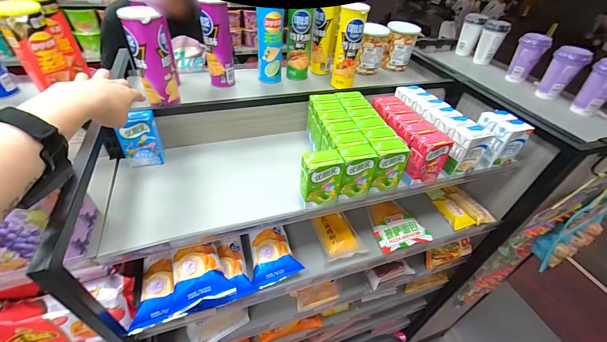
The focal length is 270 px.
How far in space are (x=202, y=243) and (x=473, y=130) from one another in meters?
0.586

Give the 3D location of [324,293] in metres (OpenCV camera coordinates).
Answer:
(0.054, 0.316, 0.708)

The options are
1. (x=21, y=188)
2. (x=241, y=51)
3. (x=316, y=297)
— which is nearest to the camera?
(x=21, y=188)

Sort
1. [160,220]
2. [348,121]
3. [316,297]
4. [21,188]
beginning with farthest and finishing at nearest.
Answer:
[316,297] > [348,121] > [160,220] > [21,188]

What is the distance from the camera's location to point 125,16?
49.4cm

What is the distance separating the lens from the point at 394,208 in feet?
2.398

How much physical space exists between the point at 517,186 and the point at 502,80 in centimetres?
42.8

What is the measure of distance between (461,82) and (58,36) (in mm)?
976

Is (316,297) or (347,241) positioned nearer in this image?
(347,241)

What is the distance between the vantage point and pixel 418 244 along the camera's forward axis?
2.188ft

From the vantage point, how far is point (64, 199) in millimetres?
368

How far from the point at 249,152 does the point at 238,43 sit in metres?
1.265

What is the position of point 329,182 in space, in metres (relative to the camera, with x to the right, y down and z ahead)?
(0.047, 0.020, 0.481)

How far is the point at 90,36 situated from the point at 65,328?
154.9 centimetres

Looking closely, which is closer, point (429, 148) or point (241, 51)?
point (429, 148)

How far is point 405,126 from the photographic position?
0.565 metres

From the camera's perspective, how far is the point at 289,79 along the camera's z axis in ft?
2.714

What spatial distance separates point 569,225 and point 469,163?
39.8cm

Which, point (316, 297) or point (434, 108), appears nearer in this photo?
point (434, 108)

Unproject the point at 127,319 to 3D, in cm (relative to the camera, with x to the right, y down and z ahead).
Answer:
(-29.8, 25.2, 46.4)

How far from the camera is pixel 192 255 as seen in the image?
19.52 inches

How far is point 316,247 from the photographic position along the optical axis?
2.146ft

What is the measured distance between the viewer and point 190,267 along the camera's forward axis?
480 millimetres
